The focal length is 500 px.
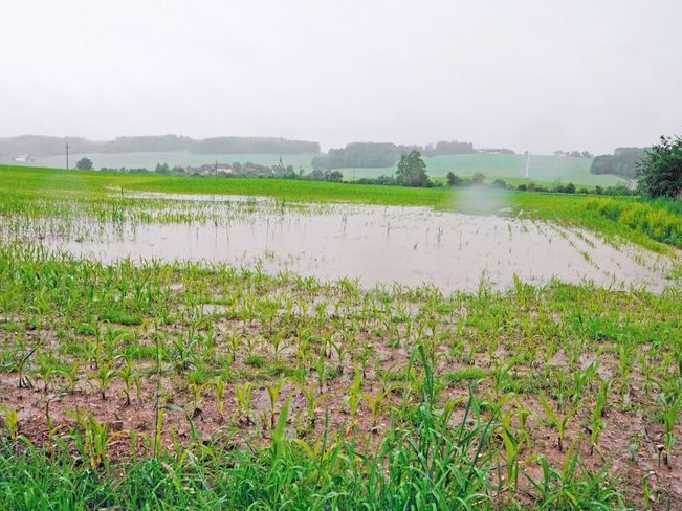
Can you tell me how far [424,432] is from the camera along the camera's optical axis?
6.80 feet

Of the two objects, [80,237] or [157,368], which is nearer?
[157,368]

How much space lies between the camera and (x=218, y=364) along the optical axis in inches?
127

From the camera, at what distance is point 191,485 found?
1.96m

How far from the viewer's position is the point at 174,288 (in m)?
5.20

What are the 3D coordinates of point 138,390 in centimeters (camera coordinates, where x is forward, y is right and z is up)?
(269, -108, -72)

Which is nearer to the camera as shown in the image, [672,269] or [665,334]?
[665,334]

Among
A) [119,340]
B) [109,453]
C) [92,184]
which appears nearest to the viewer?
[109,453]

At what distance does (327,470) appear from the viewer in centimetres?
197

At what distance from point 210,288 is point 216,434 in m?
3.09

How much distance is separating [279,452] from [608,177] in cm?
3595

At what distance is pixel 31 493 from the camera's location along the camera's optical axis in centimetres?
177

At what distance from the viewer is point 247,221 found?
479 inches

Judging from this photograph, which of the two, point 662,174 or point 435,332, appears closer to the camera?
point 435,332

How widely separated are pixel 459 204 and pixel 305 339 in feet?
62.2

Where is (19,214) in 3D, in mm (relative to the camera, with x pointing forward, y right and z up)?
(11109, -7079, 911)

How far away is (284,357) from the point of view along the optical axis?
345 cm

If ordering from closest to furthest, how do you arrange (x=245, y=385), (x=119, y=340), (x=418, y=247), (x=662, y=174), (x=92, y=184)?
(x=245, y=385) < (x=119, y=340) < (x=418, y=247) < (x=662, y=174) < (x=92, y=184)

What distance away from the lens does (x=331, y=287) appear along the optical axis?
5.54 m

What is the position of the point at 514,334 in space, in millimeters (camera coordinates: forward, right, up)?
(4109, 1415, -644)

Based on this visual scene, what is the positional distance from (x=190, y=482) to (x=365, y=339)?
6.94 feet

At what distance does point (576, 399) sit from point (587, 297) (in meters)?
2.87

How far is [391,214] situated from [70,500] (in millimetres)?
14914
